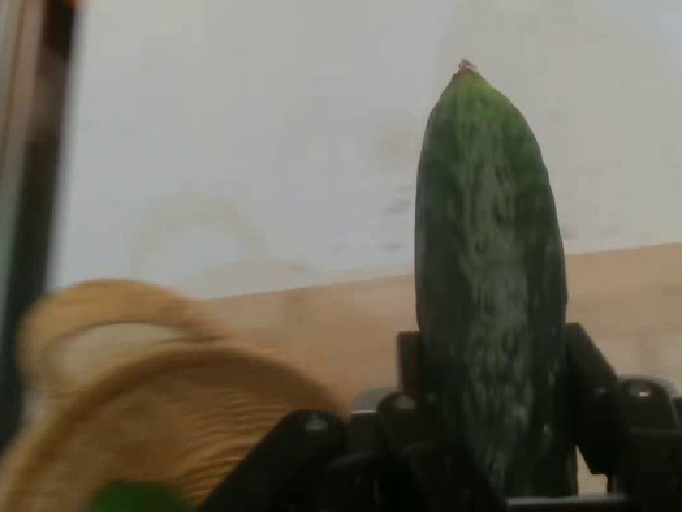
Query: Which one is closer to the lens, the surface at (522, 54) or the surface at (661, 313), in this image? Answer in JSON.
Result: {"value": "surface at (661, 313)"}
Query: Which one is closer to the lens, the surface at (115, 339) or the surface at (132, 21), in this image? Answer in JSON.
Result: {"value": "surface at (115, 339)"}
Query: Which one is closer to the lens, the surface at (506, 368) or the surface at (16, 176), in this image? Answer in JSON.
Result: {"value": "surface at (506, 368)"}
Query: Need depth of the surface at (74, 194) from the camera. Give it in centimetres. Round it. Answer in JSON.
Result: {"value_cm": 58}
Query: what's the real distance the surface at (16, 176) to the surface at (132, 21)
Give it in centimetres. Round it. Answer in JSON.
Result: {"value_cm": 16}
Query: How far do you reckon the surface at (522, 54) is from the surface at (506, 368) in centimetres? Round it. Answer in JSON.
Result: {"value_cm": 36}
